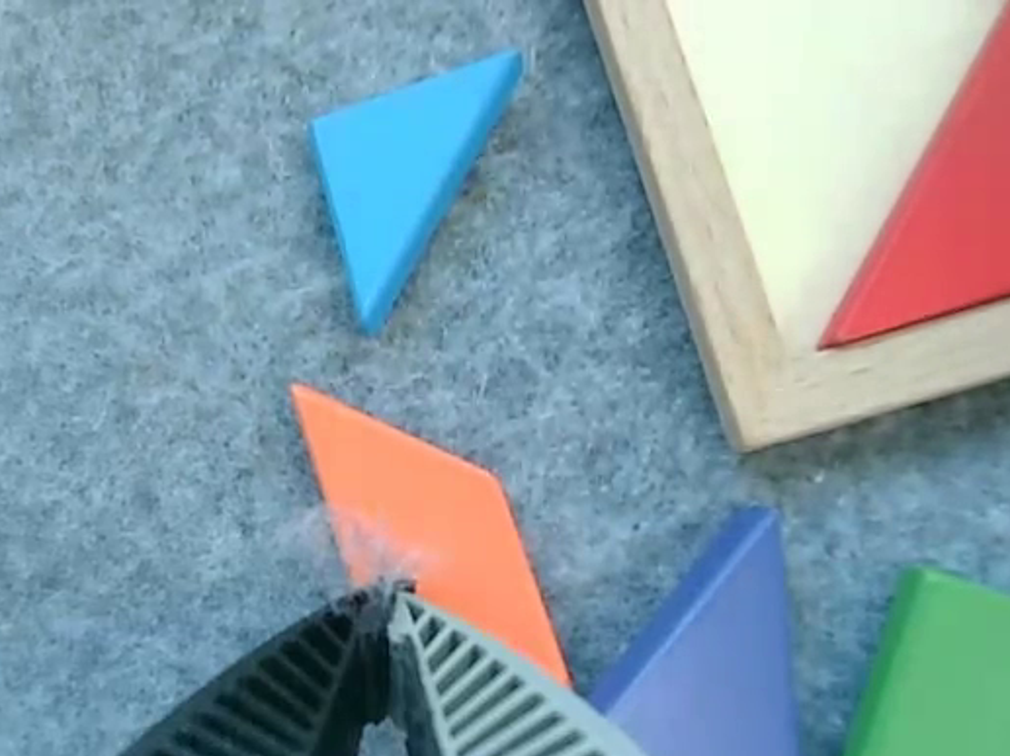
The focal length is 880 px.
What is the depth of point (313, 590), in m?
0.139
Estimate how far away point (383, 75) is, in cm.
14.4
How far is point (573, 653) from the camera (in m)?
0.132
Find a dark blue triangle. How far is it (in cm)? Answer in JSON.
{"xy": [700, 688], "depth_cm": 11.6}
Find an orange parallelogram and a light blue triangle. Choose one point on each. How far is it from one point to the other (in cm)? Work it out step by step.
Orange parallelogram: at (395, 489), depth ~ 12.9 cm
Light blue triangle: at (395, 155), depth ~ 13.4 cm
Offset in the image plane ~ 5.0 cm
Depth offset = 13.4 - 12.9 = 0.5 cm
Straight-line distance = sqrt(offset in the image plane**2 + depth offset**2) = sqrt(5.0**2 + 0.5**2) = 5.0 cm
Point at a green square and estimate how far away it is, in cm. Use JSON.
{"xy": [946, 753], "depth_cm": 11.3}
